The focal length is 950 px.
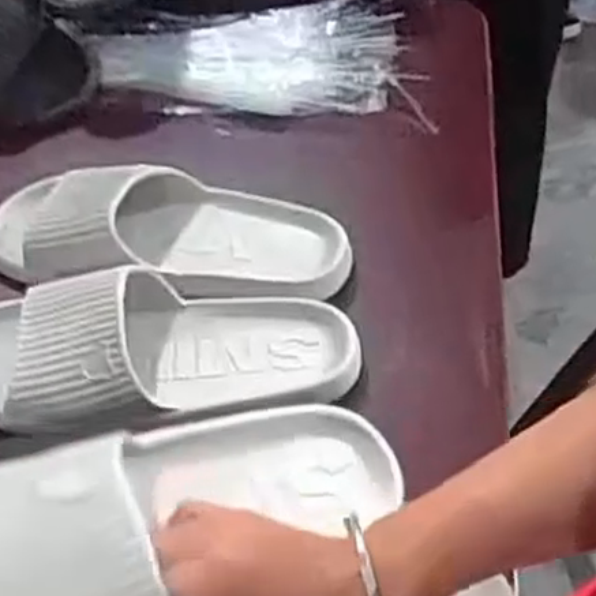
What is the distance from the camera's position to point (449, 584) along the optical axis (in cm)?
38.5

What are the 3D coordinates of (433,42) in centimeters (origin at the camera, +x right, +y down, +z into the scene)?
(12.2, -22.8, 85.4)

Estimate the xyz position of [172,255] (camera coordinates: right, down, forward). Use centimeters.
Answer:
(-9.1, -3.0, 70.8)

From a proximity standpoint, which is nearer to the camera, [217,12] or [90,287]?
[90,287]

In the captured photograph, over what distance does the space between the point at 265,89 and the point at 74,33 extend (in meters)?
0.179

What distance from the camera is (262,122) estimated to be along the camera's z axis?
0.815m

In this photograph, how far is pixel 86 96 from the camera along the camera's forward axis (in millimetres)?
843

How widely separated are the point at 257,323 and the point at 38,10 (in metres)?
0.359

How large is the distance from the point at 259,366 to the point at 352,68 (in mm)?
305

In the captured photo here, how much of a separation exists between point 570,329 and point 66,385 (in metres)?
1.055

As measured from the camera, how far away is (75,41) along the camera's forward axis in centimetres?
84.6

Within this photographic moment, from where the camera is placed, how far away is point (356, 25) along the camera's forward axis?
844mm

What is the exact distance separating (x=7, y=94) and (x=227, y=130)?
0.632 ft

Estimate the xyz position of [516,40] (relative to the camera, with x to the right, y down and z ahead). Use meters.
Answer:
(0.284, -0.333, 1.224)

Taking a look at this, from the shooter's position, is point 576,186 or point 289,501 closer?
point 289,501

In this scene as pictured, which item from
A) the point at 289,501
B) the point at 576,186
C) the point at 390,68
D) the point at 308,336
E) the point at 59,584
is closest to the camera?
the point at 59,584

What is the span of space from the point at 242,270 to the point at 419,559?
1.110 ft

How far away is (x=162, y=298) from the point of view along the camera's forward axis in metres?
0.684

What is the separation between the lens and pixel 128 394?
610 millimetres

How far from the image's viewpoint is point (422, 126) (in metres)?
0.840

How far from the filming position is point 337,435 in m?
0.492

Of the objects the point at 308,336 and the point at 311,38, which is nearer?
the point at 308,336

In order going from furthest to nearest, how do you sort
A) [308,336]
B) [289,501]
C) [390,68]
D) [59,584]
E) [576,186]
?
[576,186], [390,68], [308,336], [289,501], [59,584]
